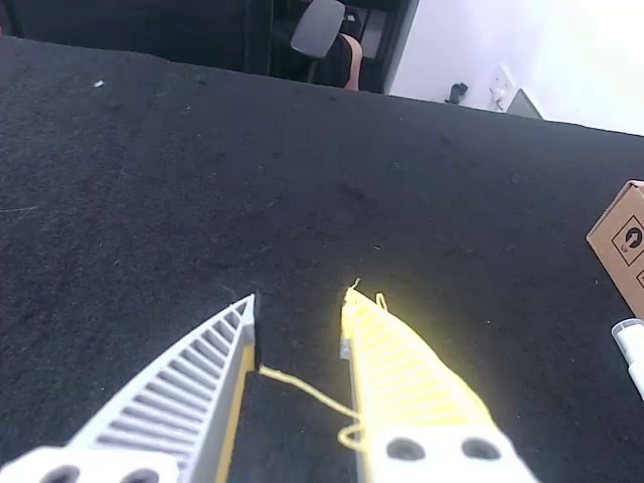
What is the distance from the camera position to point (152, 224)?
268 mm

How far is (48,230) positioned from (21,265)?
0.085ft

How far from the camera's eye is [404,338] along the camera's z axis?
4.24 inches

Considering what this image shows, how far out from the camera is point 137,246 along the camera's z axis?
255 mm

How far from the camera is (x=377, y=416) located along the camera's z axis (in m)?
0.087

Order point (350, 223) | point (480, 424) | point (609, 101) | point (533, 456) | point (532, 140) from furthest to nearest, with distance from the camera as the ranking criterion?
point (609, 101), point (532, 140), point (350, 223), point (533, 456), point (480, 424)

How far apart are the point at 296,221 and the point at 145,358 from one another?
0.400 feet

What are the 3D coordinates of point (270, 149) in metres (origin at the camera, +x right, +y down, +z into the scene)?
(-0.030, -0.065, 0.337)

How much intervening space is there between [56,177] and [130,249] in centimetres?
7.8

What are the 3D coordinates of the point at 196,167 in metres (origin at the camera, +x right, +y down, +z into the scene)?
(-0.077, -0.047, 0.309)

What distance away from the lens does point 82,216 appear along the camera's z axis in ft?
0.868

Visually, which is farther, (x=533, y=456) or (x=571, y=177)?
(x=571, y=177)

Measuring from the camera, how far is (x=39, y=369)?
0.199 m

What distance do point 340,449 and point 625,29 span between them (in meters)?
1.226

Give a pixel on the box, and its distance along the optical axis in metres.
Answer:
[626, 242], 0.300 metres

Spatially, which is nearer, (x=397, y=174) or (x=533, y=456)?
(x=533, y=456)

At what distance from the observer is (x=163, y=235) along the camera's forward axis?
26.4 centimetres

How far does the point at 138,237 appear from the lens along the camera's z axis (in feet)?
0.852
